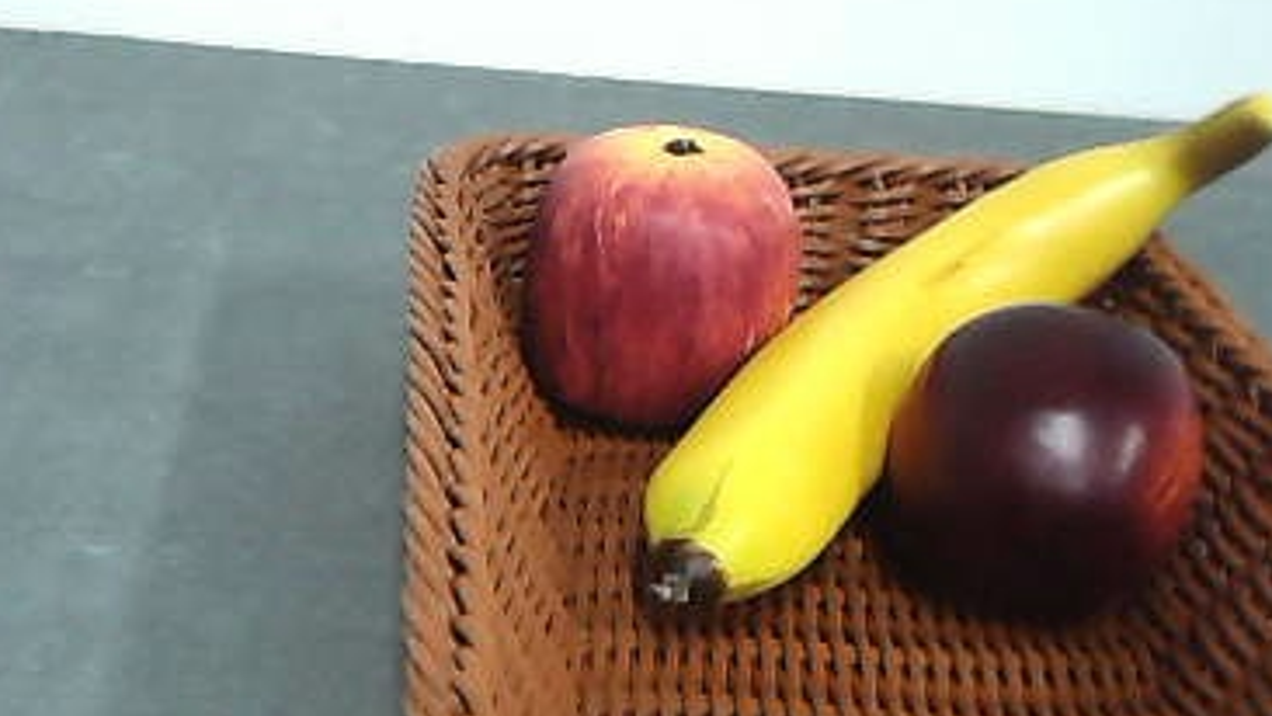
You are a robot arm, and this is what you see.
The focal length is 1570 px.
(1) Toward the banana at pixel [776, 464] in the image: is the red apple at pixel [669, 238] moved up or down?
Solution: Down.
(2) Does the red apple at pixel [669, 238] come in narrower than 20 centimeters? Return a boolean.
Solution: True
